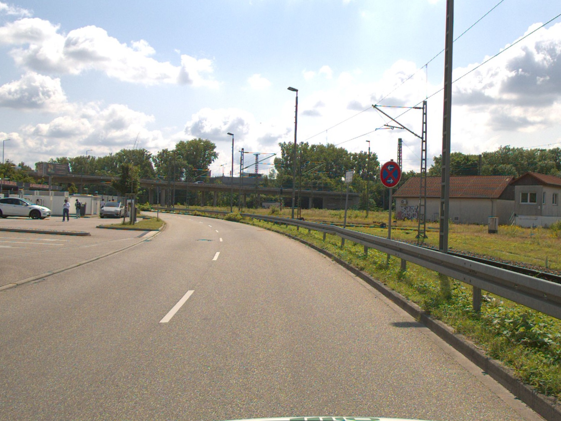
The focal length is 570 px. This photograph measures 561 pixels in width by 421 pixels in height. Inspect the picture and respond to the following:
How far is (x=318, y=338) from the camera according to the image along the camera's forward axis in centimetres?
682

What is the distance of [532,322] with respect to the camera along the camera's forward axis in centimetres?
563

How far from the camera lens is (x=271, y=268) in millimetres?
14595

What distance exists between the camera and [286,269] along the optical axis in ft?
47.7

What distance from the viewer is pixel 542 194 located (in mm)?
62920

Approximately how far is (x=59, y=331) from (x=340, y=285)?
571 cm

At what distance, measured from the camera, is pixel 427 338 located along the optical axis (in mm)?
6770

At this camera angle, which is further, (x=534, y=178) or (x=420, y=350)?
(x=534, y=178)

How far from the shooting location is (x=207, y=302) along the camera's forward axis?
9423mm

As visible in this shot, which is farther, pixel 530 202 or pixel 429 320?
pixel 530 202

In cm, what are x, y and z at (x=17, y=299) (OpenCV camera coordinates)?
(-458, 147, 1009)

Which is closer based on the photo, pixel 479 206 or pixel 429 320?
pixel 429 320

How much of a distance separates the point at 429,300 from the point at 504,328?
82.3 inches

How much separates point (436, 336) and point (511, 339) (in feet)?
4.86

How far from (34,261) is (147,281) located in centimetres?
570

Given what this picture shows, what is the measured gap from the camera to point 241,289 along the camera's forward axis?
36.0 feet

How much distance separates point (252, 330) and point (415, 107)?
27.0 meters

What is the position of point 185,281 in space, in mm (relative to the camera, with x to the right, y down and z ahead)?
(-2036, 1445, 12229)

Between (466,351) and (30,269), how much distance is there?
11.8 m

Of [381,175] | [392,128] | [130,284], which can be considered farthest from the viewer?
[392,128]

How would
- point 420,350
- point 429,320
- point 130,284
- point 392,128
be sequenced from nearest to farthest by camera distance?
point 420,350
point 429,320
point 130,284
point 392,128

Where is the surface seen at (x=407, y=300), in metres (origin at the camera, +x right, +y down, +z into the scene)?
(1.99, 1.34, 8.80)

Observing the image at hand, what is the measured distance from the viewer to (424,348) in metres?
6.36
